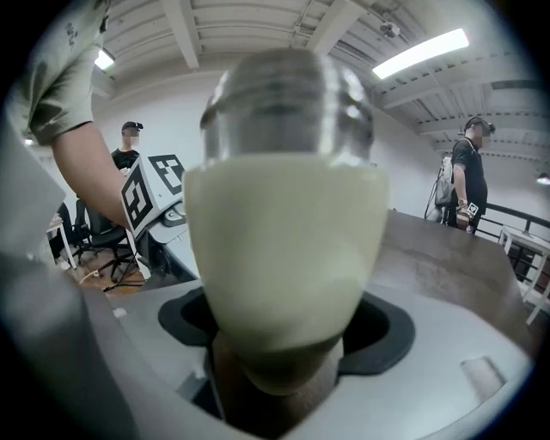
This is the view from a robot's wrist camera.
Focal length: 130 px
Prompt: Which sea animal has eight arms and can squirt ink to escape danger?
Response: The octopus has eight arms and can squirt ink to escape danger.

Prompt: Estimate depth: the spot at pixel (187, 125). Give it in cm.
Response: 123 cm.

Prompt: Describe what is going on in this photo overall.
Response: A wide-angle view from a gripper shows a pale, rounded object with a shiny metallic top right in front of the camera. Behind it is a bright indoor workspace with a dark table, office chairs and a white beamed ceiling. Two people in dark shirts and headgear stand in the background, and someone's bare arm is close by on the left, next to a device with black-and-white square markers.

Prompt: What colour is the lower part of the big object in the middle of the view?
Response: Pale cream or greenish white

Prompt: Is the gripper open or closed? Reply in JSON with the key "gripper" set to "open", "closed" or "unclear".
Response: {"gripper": "unclear"}

